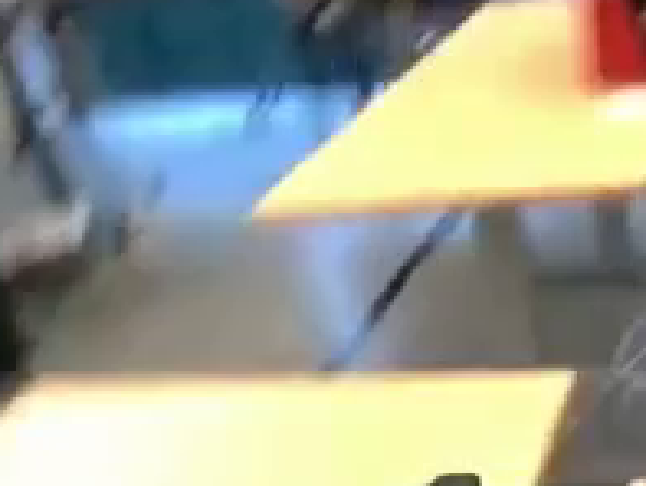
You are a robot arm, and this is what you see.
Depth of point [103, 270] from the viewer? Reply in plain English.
Looks like 4.08 m.
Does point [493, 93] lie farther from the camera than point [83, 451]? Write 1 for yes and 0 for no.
1
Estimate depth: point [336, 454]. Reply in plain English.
Roughly 1.16 m from the viewpoint.
